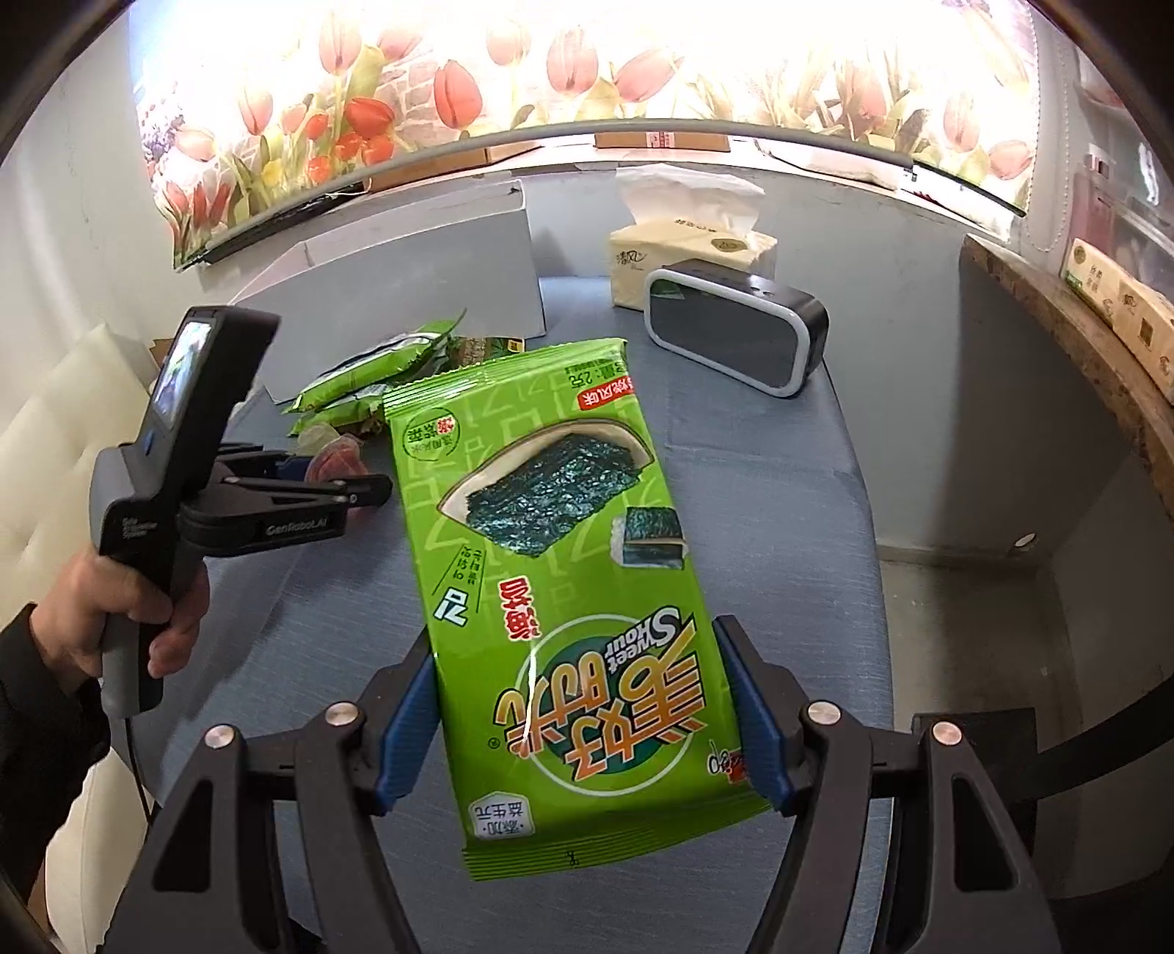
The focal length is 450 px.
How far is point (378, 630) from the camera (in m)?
0.210
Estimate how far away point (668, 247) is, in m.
0.327
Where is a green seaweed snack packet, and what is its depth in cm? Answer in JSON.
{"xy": [566, 580], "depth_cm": 10.6}
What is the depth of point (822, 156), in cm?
38.9
